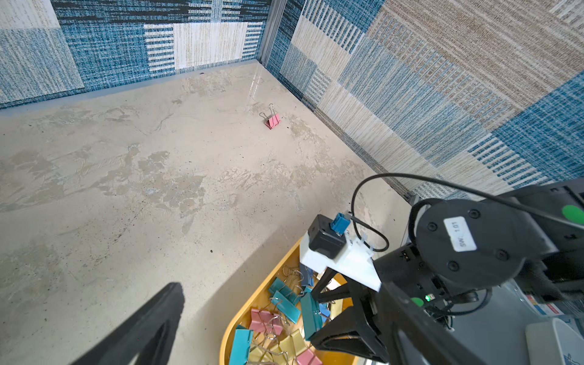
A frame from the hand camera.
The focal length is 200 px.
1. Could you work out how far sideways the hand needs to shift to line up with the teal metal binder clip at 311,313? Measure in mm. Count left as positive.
-39
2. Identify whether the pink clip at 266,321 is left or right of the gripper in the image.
left
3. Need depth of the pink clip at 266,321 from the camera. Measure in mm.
316
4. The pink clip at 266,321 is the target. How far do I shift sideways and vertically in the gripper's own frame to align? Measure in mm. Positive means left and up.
[25, -242]
